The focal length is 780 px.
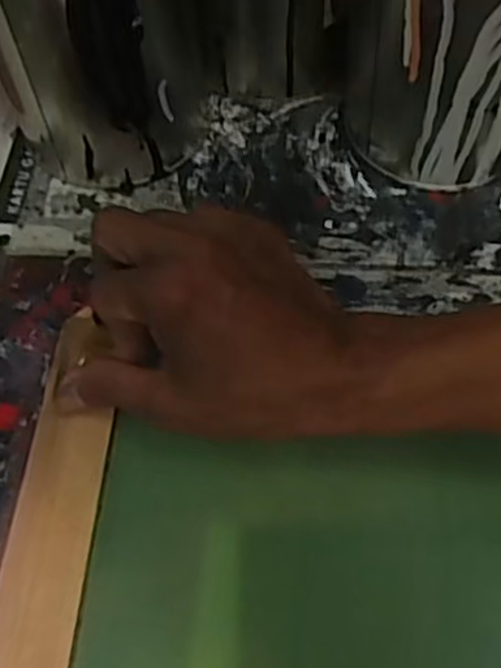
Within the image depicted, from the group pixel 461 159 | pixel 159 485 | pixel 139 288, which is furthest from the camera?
pixel 461 159

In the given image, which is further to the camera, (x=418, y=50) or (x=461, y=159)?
(x=461, y=159)

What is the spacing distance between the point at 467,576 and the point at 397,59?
9.63 inches

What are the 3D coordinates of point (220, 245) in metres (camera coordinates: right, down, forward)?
(-0.012, -0.036, 0.321)

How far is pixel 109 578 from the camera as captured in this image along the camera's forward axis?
0.335 meters

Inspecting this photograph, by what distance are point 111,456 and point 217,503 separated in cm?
5.4

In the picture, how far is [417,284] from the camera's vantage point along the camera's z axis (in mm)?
369

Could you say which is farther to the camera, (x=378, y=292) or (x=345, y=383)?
(x=378, y=292)

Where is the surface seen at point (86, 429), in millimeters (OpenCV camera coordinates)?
(-76, 44, 373)

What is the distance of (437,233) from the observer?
0.420m

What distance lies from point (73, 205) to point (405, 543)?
9.98 inches

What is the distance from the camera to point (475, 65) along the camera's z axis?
36.1cm

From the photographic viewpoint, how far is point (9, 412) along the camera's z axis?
340 millimetres

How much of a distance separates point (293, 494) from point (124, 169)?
20.6 centimetres

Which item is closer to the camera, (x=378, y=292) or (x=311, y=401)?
(x=311, y=401)

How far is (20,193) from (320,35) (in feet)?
0.633

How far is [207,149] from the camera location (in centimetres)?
45.8

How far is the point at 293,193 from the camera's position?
44.0 cm

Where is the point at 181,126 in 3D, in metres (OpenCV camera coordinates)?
(-0.040, -0.120, 0.459)

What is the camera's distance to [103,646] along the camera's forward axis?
0.321 meters

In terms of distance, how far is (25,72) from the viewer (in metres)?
0.391

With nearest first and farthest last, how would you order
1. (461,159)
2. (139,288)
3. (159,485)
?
1. (139,288)
2. (159,485)
3. (461,159)

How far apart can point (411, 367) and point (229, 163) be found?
200 mm
